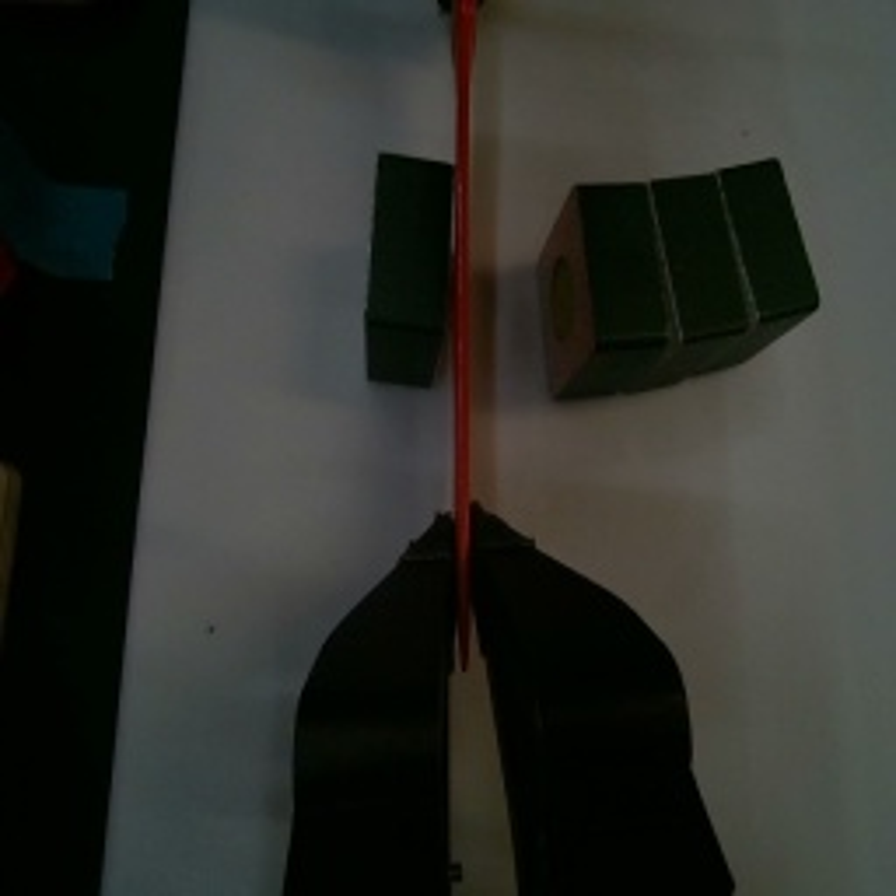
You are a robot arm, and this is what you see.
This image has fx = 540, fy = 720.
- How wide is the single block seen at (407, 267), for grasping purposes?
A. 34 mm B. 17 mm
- B
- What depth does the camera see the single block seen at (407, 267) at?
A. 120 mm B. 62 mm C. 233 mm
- A
